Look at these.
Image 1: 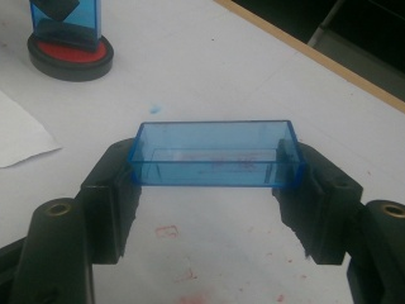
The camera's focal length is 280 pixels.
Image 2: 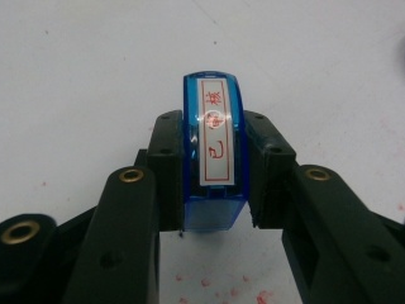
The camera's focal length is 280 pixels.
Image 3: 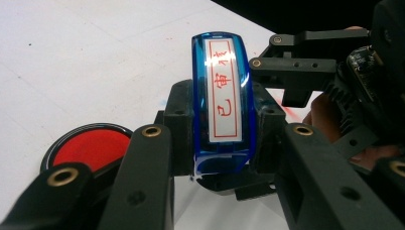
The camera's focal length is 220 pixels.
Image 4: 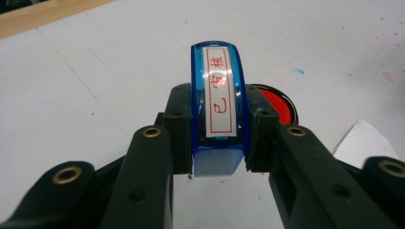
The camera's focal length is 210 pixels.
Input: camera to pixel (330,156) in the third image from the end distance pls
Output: 0.152 metres
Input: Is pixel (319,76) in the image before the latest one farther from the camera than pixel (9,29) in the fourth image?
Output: nope
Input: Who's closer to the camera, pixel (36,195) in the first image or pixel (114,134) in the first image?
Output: pixel (36,195) in the first image
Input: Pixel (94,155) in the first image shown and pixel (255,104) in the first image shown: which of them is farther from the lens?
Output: pixel (255,104) in the first image shown
